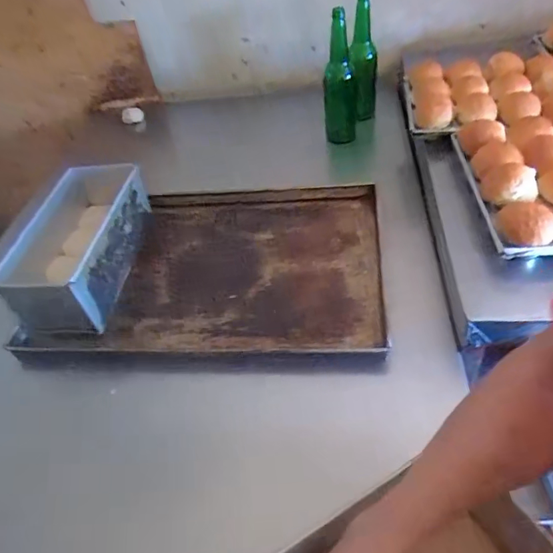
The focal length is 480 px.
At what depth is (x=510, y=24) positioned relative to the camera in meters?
1.22

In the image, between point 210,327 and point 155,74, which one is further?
point 155,74

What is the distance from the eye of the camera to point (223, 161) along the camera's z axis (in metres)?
1.57

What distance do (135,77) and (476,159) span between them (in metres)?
0.98

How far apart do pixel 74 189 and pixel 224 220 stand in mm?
294

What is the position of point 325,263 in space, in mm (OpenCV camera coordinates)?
(88, -24, 842)

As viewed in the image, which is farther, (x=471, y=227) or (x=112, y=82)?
(x=112, y=82)

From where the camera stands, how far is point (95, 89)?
135.7 centimetres

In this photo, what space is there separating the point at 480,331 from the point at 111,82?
46.96 inches

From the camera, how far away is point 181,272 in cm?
85.6

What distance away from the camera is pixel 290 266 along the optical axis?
0.85 metres

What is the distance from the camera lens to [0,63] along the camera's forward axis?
1272 millimetres

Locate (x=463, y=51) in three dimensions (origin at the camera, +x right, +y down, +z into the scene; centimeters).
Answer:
(44.6, -53.5, 112.7)

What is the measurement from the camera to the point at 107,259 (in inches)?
31.50

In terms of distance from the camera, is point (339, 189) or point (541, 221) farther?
point (339, 189)

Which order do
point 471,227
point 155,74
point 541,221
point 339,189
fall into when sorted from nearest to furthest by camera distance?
point 541,221, point 471,227, point 339,189, point 155,74

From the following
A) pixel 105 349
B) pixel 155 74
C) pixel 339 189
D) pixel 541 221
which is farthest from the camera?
pixel 155 74

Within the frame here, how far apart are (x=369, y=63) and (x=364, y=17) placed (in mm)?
101

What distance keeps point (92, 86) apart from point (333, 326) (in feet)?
3.50

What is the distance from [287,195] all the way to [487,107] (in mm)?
412

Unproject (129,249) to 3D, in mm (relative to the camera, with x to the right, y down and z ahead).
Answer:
(-271, -49, 879)

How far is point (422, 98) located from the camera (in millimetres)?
960

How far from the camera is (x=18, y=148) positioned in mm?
1439
